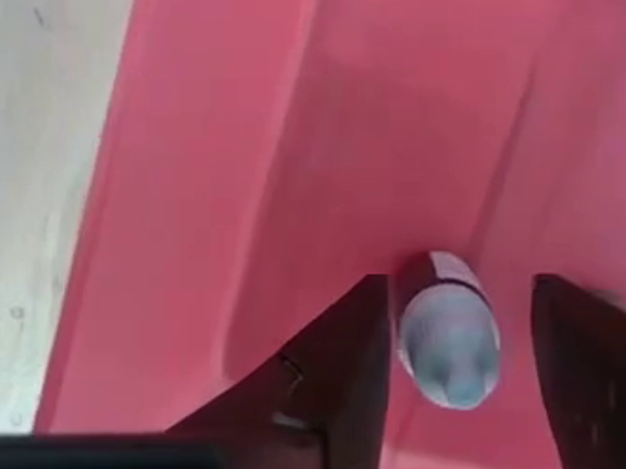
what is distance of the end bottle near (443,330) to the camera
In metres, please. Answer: 0.107 metres.
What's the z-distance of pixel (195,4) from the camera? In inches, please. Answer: 5.1 inches.
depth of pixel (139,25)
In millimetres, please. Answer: 130 millimetres.
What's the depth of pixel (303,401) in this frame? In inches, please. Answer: 2.6 inches.
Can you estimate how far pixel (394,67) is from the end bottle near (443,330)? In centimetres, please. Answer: 5.6 centimetres.
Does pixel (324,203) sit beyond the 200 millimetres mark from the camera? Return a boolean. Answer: False
